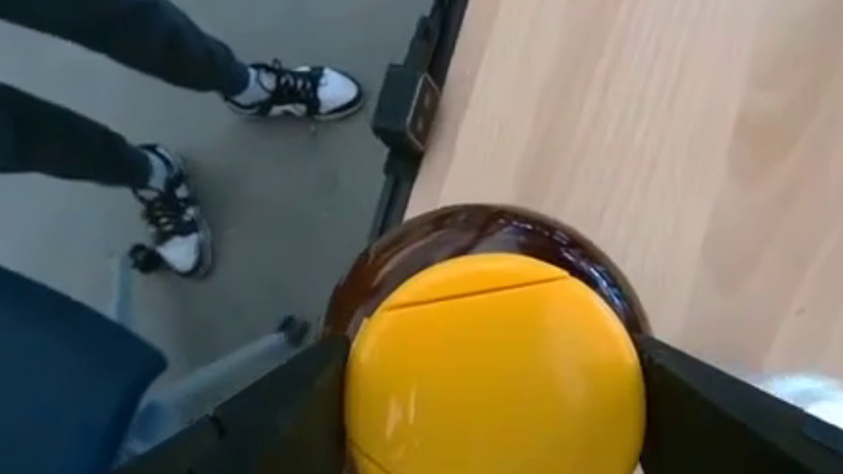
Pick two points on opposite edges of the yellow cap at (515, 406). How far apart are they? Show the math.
Physical span ~ 4.4 cm
Endpoints: (346, 406), (644, 406)
Apparent span = 644 - 346 = 298 px
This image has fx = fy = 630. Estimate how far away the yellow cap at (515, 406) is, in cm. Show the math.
Distance from the camera = focal length * physical span / apparent span = 630 * 4.4 / 298 = 9.3 cm
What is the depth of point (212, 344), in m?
1.281
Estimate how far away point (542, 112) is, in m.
0.281
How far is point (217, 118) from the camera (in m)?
1.351
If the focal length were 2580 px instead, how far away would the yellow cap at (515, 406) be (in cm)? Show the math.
Distance from the camera = focal length * physical span / apparent span = 2580 * 4.4 / 298 = 38.1 cm
